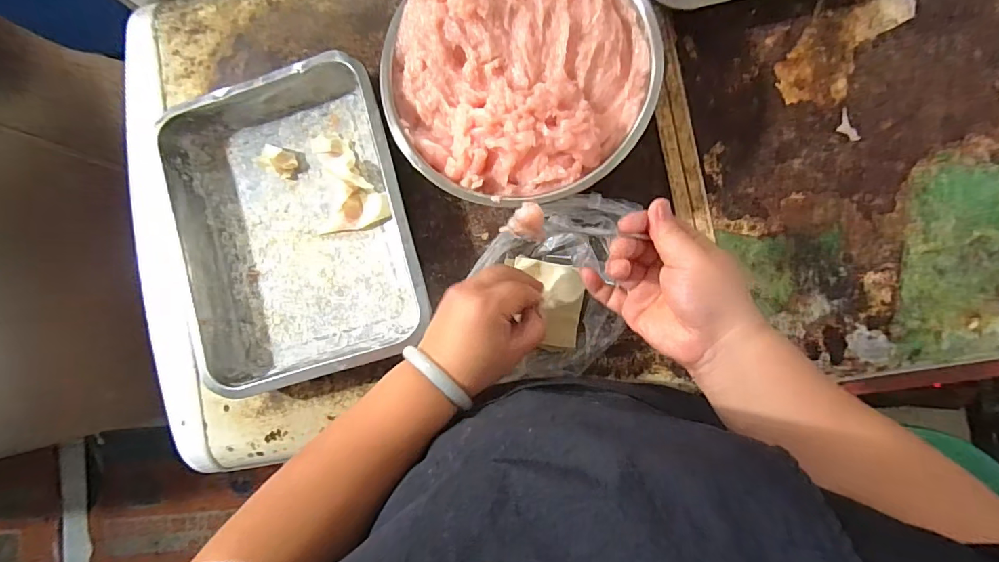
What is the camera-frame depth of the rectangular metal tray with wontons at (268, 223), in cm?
49.2
